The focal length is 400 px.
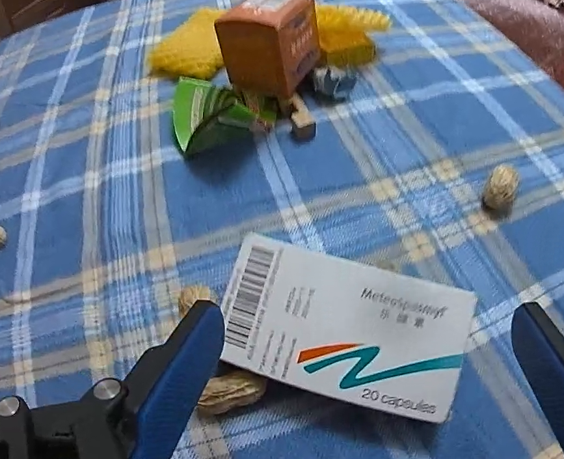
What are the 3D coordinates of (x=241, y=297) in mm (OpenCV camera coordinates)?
(-15, 25, 145)

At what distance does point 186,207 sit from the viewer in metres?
0.202

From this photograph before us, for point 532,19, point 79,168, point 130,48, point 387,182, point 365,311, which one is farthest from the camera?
point 532,19

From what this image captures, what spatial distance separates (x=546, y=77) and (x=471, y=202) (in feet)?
0.561

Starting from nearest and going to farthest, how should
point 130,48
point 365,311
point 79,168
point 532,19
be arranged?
1. point 365,311
2. point 79,168
3. point 130,48
4. point 532,19

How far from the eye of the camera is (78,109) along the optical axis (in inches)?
10.28

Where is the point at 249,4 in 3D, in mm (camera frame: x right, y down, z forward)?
(-24, -127, 205)

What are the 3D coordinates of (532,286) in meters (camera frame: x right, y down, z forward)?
(0.116, 0.029, 0.160)

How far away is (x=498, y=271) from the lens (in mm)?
167

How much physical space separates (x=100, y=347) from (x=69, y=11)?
1737 millimetres

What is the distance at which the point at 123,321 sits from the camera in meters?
0.169

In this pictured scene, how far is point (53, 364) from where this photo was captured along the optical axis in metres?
0.157

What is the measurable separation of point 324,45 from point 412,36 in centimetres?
9.3

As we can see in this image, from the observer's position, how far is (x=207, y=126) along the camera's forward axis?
200 millimetres

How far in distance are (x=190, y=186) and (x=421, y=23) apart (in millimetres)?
253

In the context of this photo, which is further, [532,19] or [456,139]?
[532,19]

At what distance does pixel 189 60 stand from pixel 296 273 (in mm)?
192

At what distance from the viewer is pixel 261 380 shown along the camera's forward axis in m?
0.143

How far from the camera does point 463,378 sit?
0.466ft

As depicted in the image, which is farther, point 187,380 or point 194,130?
point 194,130

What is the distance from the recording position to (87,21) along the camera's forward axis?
352 mm

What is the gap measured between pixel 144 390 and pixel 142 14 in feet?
1.248

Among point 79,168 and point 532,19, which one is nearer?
point 79,168
